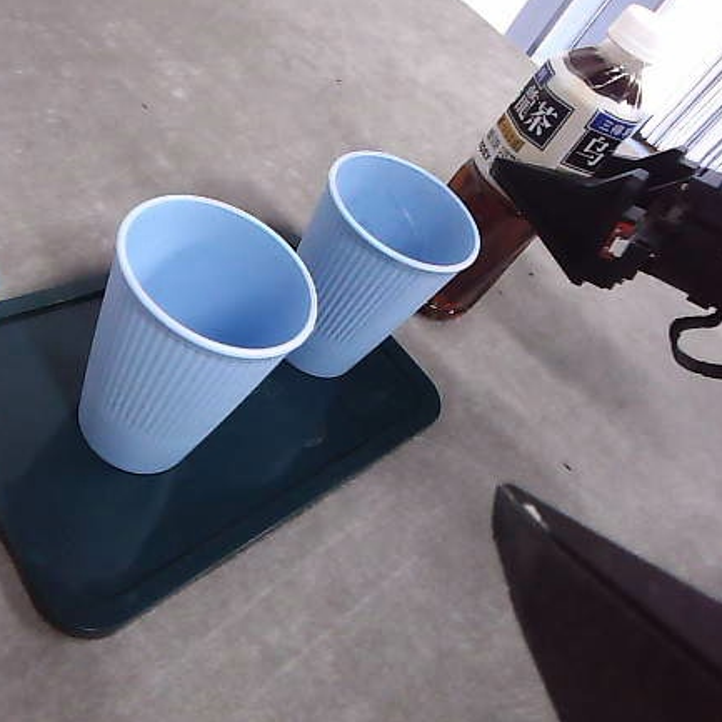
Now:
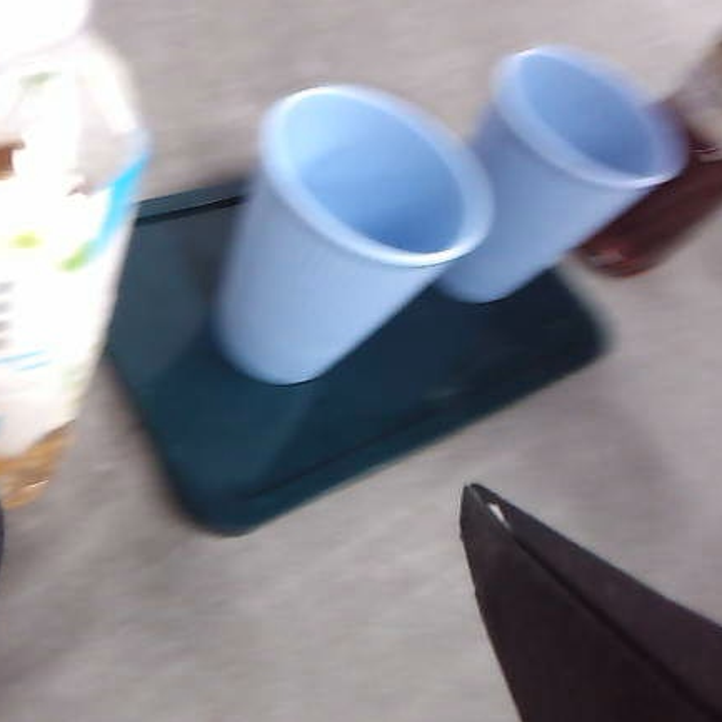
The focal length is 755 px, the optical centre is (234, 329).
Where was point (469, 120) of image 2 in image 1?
[308, 209]
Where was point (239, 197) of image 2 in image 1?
[95, 293]
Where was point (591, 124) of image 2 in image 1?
[408, 217]
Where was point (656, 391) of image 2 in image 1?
[485, 449]
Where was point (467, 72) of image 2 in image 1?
[303, 165]
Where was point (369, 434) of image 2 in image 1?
[232, 515]
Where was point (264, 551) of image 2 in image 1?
[135, 646]
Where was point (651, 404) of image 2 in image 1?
[482, 462]
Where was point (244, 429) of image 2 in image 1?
[110, 523]
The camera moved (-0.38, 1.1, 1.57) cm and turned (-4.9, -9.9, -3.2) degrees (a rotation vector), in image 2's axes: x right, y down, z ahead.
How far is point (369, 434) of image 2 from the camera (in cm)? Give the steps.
Same point in image 1: (232, 515)
Lens distortion: small
Corrected for the turn = (232, 515) rotated by (4.9, 9.9, 3.2) degrees = (354, 453)
Parallax in y = 453 - 434 = 19 px
Pixels from centre = 453 - 329 = 124 px
Depth = (focal length * move down - pixels from centre * move ahead) / parallax = (755 * 1.1 - 124 * 1.57) / 19 = (830.5 - 194.68) / 19 = 635.82 / 19 = 33.5 cm
